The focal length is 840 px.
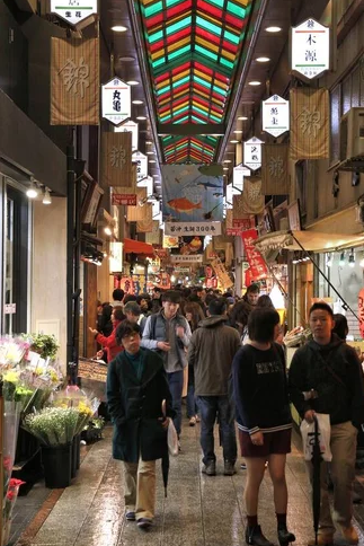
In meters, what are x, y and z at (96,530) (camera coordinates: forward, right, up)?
(6.85, -0.69, -2.08)

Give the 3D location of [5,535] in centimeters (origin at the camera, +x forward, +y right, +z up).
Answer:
(621, -129, -191)

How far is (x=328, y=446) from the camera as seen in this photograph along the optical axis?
20.6ft

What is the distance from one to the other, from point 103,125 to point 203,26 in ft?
12.7

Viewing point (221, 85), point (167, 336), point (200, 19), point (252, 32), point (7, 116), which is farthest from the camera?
point (221, 85)

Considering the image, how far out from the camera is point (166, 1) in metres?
19.8

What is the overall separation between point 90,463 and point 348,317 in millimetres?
7425

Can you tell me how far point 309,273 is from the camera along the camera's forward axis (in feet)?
70.0

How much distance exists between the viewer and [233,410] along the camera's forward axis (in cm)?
912

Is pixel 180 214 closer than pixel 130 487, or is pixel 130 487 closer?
pixel 130 487

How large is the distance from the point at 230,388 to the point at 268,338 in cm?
274

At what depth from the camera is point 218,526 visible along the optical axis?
6.99 m

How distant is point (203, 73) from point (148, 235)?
16995 millimetres

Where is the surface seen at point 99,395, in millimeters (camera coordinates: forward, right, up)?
(12191, -1184, -1760)

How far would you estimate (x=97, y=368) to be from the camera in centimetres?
1307

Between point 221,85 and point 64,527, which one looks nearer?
point 64,527

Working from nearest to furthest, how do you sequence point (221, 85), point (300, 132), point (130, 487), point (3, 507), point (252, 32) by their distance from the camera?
point (3, 507) < point (130, 487) < point (300, 132) < point (252, 32) < point (221, 85)

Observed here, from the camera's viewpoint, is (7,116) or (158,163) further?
(158,163)

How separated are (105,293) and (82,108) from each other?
14028 millimetres

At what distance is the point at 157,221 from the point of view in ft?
123

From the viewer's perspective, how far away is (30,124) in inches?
412

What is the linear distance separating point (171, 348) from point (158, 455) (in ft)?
11.9

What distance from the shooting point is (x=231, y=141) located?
3486cm
